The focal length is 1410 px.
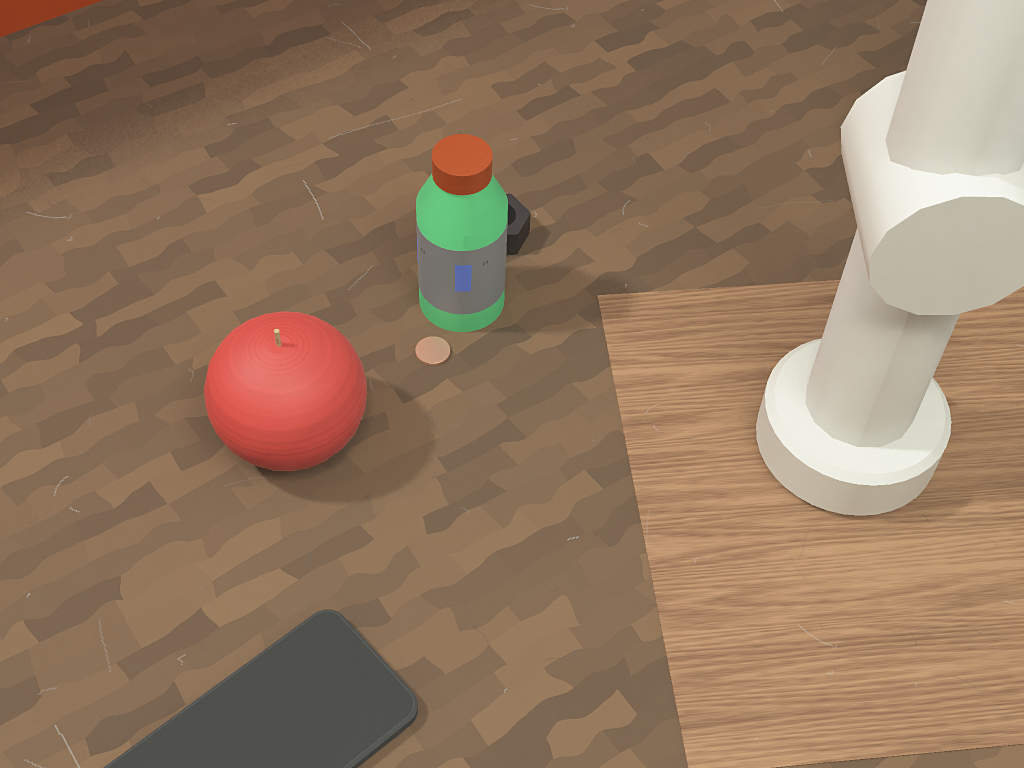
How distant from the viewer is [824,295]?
30.98 inches

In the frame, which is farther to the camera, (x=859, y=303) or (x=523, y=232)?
(x=523, y=232)

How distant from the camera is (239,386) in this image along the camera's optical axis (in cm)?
65.6

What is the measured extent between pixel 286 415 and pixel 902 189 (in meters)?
0.292

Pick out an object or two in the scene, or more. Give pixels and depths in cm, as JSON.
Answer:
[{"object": "coin", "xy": [432, 350], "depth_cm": 75.3}]

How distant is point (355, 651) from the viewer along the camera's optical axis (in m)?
0.638

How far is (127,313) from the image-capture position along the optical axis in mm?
765

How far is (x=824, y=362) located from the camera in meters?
0.664

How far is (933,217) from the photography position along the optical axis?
1.769 ft

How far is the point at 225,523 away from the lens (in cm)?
68.6

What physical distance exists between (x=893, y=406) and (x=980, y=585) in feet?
0.331

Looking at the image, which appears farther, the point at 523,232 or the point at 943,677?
the point at 523,232

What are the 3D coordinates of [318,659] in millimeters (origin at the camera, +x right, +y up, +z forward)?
(-87, -124, 635)

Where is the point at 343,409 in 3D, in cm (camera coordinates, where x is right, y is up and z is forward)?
(-8.0, -1.2, 66.8)

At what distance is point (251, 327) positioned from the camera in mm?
673

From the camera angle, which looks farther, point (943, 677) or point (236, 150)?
point (236, 150)

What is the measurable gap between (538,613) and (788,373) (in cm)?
17.6

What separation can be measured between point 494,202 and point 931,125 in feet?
0.798
